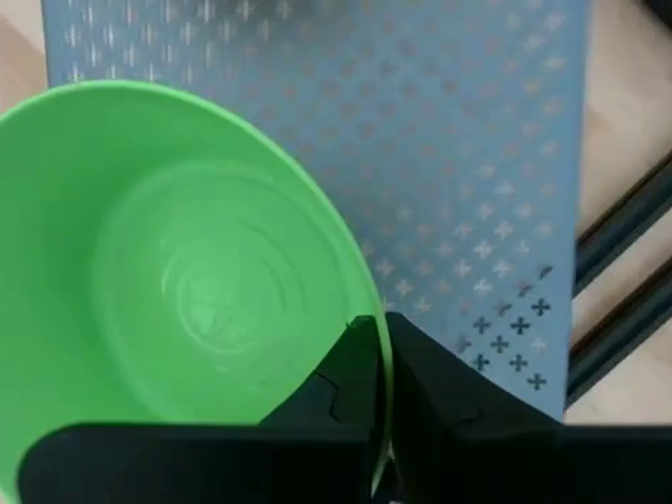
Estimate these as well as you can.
Find the distance between the green bowl at 146,280 and the camera. [metres] Answer in a sentence. I'd estimate 0.149 m.
Find the distance between the surface at 471,171 and the camera. [metres] Tell me briefly. Somewhere near 0.176 m.
Find the depth of the surface at 72,67. [metres] Tell me briefly. 0.190 m from the camera.
